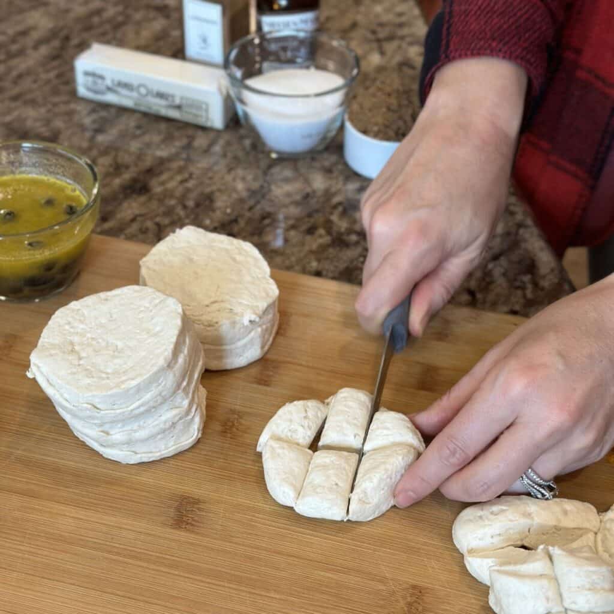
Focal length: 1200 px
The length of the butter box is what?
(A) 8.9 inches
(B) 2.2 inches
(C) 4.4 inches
C
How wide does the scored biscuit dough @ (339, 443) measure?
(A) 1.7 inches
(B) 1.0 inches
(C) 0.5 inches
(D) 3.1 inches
D
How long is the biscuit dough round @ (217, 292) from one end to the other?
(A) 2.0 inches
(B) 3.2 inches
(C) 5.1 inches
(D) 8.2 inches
B
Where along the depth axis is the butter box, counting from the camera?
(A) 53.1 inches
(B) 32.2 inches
B
